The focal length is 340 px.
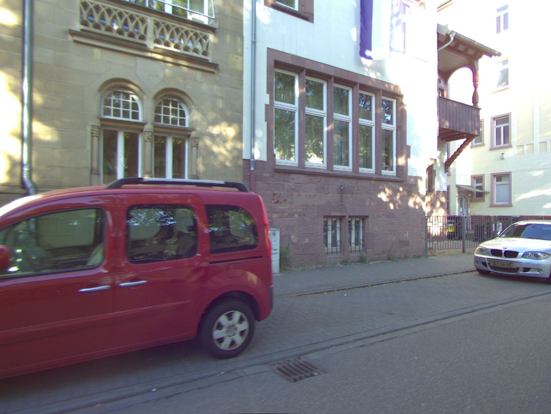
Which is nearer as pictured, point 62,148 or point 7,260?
point 7,260

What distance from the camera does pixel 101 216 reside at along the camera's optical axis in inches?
121

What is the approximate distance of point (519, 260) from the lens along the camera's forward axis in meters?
8.01

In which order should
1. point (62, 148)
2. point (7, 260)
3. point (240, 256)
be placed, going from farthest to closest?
point (62, 148)
point (240, 256)
point (7, 260)

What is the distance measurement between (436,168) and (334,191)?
10.7m

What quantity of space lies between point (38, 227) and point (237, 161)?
5341 millimetres

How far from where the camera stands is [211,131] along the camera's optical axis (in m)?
7.62

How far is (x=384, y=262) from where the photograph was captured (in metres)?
9.69

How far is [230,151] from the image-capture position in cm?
782

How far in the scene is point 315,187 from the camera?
9164 millimetres

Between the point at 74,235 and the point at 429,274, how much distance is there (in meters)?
8.06

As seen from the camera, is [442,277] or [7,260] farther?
[442,277]

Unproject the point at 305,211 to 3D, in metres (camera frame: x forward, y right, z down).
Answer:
(8.93, 0.79, 0.12)

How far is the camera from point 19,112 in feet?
18.6

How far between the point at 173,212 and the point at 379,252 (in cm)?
826

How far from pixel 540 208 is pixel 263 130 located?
74.6ft

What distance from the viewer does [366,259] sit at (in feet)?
33.0

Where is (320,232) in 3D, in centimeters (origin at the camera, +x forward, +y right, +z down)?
(921, 121, 66)

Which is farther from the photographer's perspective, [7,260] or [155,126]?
[155,126]

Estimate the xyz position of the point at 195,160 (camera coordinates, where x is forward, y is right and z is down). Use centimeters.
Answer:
(740, -175, -98)

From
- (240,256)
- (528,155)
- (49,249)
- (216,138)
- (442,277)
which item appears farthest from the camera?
(528,155)

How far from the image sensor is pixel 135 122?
22.2 feet

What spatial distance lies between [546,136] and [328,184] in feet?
68.9
